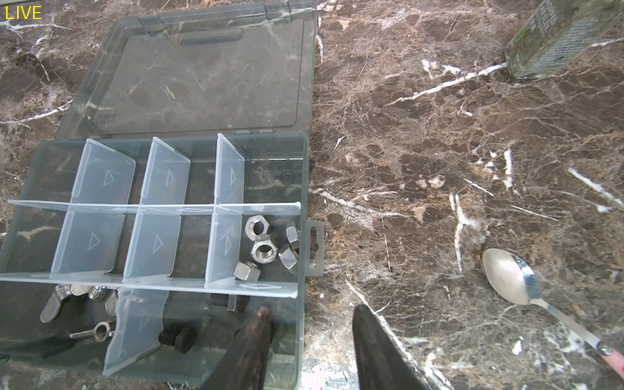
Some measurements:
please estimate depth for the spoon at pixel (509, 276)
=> approx. 187 mm
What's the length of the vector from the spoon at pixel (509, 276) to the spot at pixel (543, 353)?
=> approx. 64 mm
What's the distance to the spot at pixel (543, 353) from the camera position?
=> approx. 183 mm
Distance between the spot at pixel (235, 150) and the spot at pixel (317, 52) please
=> approx. 163 mm
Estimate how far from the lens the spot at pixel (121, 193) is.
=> approx. 251 mm
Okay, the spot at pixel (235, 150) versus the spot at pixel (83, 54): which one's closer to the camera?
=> the spot at pixel (235, 150)
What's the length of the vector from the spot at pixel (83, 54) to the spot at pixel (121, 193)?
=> approx. 250 mm
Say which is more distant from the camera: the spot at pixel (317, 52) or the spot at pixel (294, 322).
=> the spot at pixel (317, 52)
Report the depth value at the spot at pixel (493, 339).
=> approx. 190 mm
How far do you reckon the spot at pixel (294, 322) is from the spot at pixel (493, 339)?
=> approx. 175 mm
